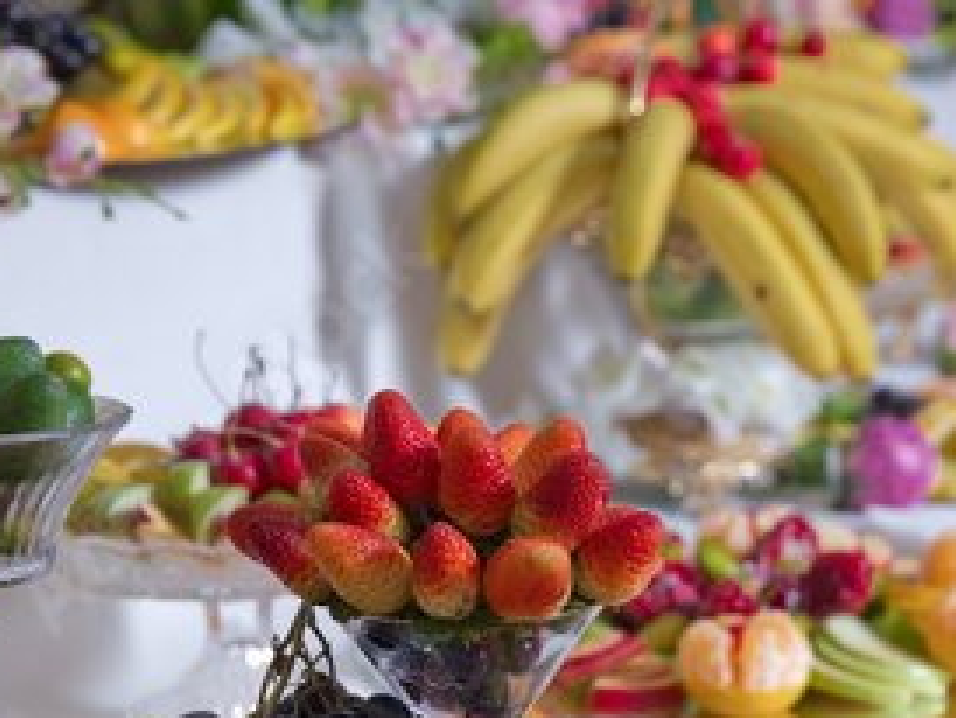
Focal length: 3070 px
Input: In the actual world, the banana bunch at pixel (719,190) is how far from the pile of strawberries at pixel (449,520) in metres? Just the number.
Output: 0.86
Input: Looking at this photo, what's the depth of the pile of strawberries at pixel (449,520) in metres? Just the number.
Output: 1.25
Input: length the pile of strawberries at pixel (449,520) please
Measure in metres. Just the number.
Output: 0.17
Input: The banana bunch at pixel (719,190) is how far from the camera in metres? Just the number.
Output: 2.06
